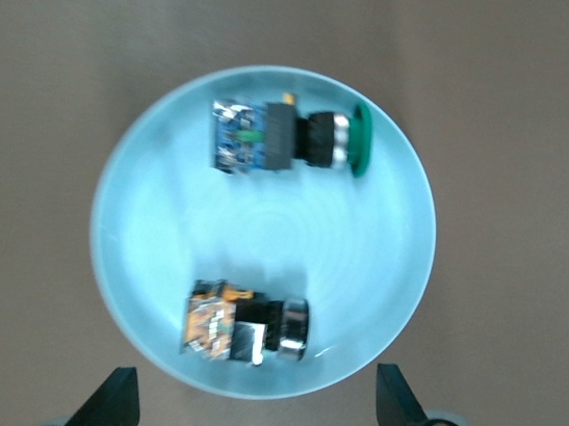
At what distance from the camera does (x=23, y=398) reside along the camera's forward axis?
239 millimetres

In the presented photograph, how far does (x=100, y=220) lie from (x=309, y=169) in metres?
0.115

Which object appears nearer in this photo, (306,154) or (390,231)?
(306,154)

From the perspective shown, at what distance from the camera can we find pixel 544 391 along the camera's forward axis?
0.893 ft

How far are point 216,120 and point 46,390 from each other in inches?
7.63

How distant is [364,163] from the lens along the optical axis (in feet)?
0.658

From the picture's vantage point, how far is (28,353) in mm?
234

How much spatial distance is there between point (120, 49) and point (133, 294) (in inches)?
5.24

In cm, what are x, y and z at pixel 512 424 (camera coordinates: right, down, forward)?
(15.9, 14.8, 27.5)

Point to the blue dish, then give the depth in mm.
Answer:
(146,238), 227 mm

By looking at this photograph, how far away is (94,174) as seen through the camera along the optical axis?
0.220 metres

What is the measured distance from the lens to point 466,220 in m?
0.245

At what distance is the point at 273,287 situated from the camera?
0.241 meters

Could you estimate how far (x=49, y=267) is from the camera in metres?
0.227

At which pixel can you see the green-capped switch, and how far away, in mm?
(284, 140), 196 mm

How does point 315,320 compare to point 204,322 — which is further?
point 315,320

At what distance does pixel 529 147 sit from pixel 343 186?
116mm

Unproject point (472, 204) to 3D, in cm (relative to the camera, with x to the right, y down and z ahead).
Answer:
(11.4, -0.5, 24.3)
